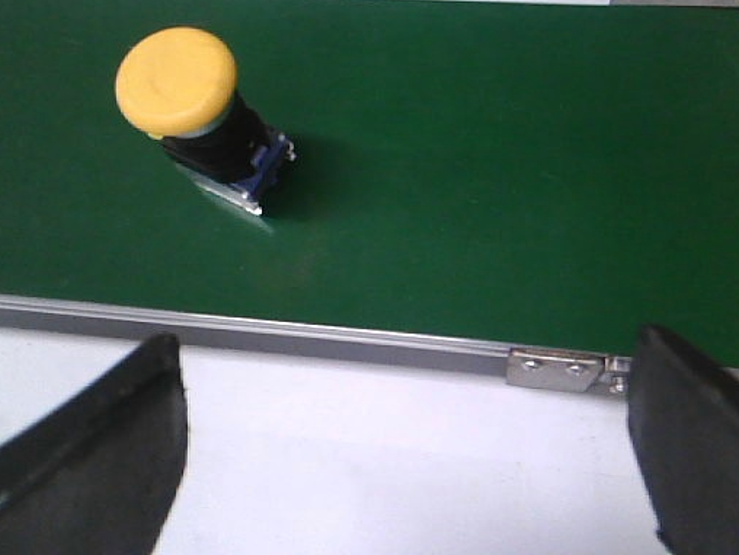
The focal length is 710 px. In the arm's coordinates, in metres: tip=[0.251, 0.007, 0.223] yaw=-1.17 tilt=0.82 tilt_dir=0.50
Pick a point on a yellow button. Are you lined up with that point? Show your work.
Yellow button: at (178, 77)
Where the gripper would land, going straight down: (474, 483)
Gap right in the picture ≈ -0.075 m
Gap up in the picture ≈ 0.101 m
Picture right, in the arm's axes = (cos(yaw), sin(yaw)) = (cos(-1.17), sin(-1.17)) = (0.390, -0.921)
Picture up, in the arm's axes = (-sin(yaw), cos(yaw)) = (0.921, 0.390)
Move = gap right × picture right + gap up × picture up = -0.075 × (0.390, -0.921) + 0.101 × (0.921, 0.390) = (0.064, 0.108) m
New position = tip + move = (0.251, 0.007) + (0.064, 0.108) = (0.315, 0.115) m
Length of the move = √(0.064² + 0.108²) = 0.126 m
Lined up (within 0.02 m)? 0.126 ≥ 0.02, so no
